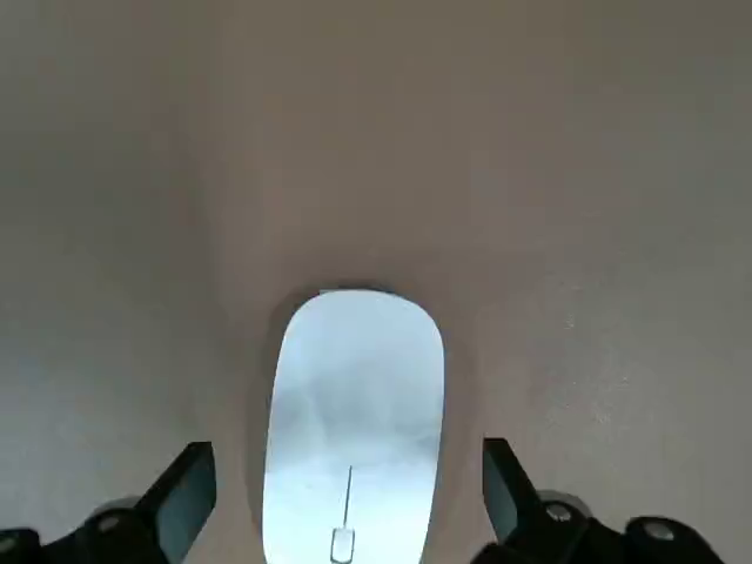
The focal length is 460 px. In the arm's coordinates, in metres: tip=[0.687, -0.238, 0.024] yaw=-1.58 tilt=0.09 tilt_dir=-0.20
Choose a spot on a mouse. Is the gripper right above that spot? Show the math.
Mouse: at (350, 424)
Where the gripper would land: (352, 443)
Gap right in the image ≈ 0.000 m
Gap up in the image ≈ 0.007 m
Image right, in the arm's axes = (cos(yaw), sin(yaw)) = (cos(-1.58), sin(-1.58)) = (-0.009, -1.000)
Image up, in the arm's axes = (-sin(yaw), cos(yaw)) = (1.000, -0.009)
Move = gap right · image right + gap up · image up = 0.000 · (-0.009, -1.000) + 0.007 · (1.000, -0.009) = (0.007, 0.000) m
Target = tip + move = (0.687, -0.238) + (0.007, 0.000) = (0.694, -0.238) m
Length of the move = √(0.007² + 0.000²) = 0.007 m
Lined up (within 0.02 m)? 0.007 < 0.02, so yes
